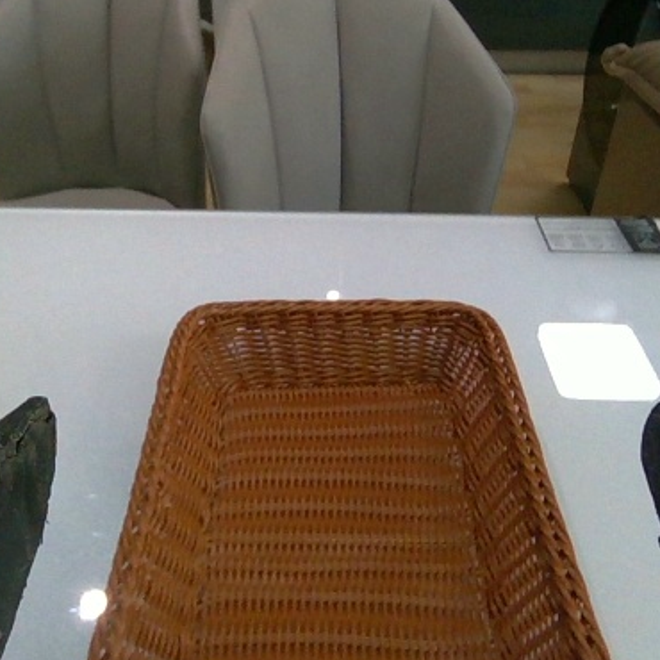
Suppose you drive the end effector forward by 50cm. Would you still come up short of the basket at [345, 516]? Return a boolean. false
